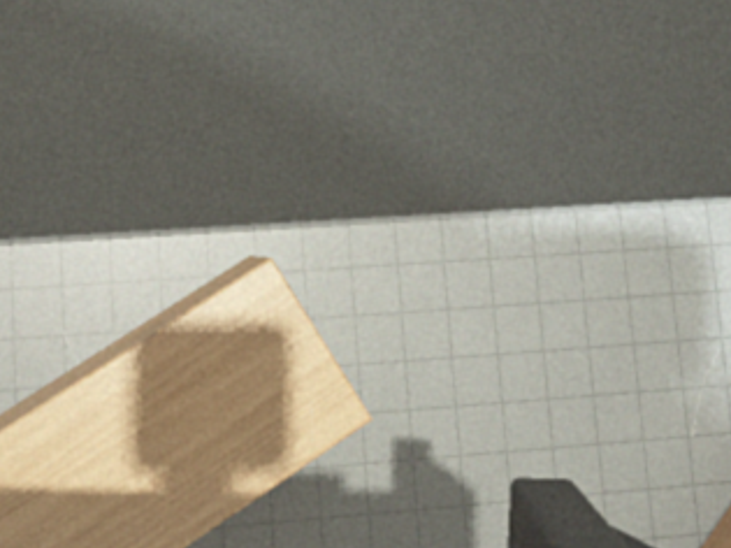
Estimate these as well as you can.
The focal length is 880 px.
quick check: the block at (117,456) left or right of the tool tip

left

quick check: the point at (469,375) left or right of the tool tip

right

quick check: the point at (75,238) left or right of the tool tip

left

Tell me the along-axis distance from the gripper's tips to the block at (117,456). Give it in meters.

0.047

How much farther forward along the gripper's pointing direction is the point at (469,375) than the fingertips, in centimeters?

10.9

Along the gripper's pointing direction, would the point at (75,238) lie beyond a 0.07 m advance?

yes

